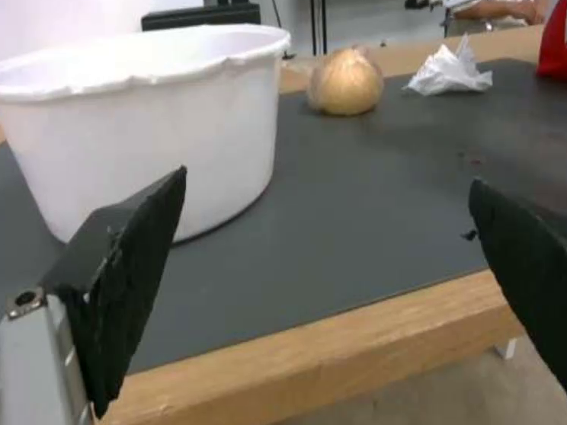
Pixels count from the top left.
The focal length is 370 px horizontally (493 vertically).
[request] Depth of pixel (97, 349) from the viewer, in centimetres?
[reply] 8.1 centimetres
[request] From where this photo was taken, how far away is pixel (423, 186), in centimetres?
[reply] 29.3 centimetres
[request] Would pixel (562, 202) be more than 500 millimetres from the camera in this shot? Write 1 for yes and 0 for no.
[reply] 0
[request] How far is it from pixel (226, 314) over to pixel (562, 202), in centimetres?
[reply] 24.1 centimetres
